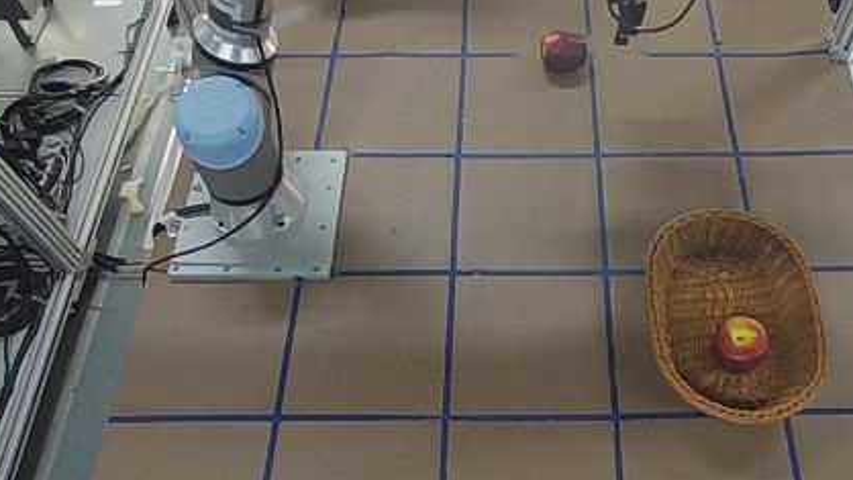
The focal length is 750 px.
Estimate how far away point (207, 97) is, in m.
1.04
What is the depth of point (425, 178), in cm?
127.3
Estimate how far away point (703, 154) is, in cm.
129.8
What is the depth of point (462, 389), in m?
1.08
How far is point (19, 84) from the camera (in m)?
2.29
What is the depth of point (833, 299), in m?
1.15
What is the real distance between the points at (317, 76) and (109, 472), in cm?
76.9
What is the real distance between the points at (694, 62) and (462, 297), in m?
0.65
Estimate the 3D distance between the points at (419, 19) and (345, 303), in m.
0.64
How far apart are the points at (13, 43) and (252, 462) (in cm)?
208.9
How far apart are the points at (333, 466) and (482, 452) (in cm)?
20.4
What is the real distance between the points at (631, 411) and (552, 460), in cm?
13.3
